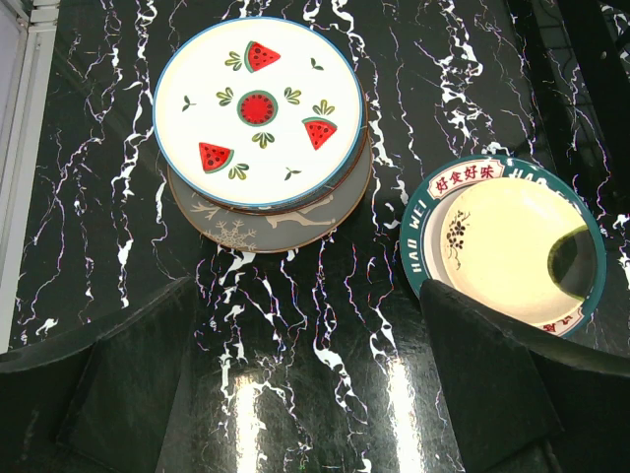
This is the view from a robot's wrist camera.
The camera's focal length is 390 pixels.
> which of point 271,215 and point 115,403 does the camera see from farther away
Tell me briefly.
For point 271,215 versus point 115,403, the deeper object is point 271,215.
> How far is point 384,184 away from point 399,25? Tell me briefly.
The straight-line distance between point 384,184 and point 399,25 is 9.0 inches.
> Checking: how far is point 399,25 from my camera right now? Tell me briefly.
The camera is separated from point 399,25 by 19.3 inches.
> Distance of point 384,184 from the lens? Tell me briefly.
The range from the camera to point 384,184 is 16.6 inches.
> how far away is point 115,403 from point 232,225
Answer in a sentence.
A straight line from point 232,225 to point 115,403 would be 11.9 inches long.
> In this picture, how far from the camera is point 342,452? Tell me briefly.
Point 342,452 sits 13.6 inches from the camera.
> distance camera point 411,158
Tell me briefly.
The distance from the camera to point 411,158 is 17.0 inches.
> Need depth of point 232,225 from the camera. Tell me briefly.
The image puts point 232,225 at a depth of 15.1 inches.
